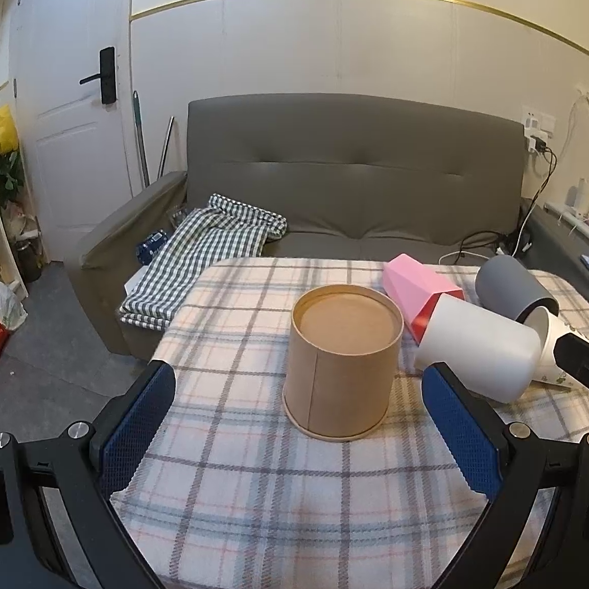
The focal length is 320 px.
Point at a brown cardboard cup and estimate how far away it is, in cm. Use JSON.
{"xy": [340, 359], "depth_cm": 17.0}
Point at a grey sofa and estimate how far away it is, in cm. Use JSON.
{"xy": [349, 192], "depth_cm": 94.5}
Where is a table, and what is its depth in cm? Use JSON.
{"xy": [257, 489], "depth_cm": 17.3}
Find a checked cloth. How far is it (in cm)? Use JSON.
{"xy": [202, 252], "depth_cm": 77.5}
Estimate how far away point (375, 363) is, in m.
0.174
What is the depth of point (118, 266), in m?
0.728
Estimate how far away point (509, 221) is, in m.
0.884
